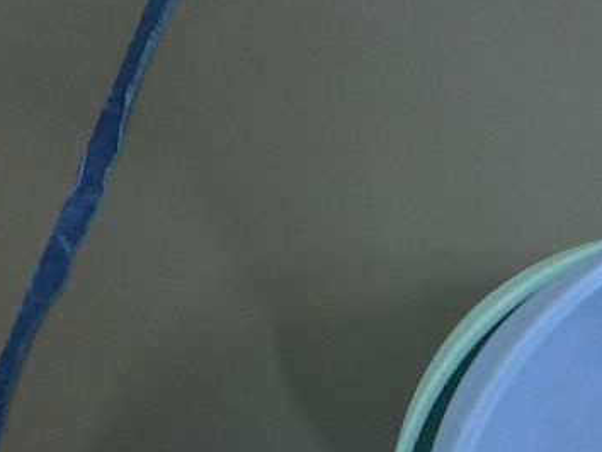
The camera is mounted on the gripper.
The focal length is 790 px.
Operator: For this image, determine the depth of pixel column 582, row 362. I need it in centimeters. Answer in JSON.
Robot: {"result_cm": 20.1}
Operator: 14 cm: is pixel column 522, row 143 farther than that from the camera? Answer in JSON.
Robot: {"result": true}
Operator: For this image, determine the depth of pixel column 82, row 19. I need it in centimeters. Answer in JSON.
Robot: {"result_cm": 23.8}
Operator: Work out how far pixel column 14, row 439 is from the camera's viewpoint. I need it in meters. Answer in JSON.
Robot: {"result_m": 0.254}
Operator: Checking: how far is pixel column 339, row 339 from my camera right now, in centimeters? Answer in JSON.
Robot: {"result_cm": 25.1}
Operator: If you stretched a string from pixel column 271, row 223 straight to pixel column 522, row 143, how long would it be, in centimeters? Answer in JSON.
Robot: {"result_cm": 8.3}
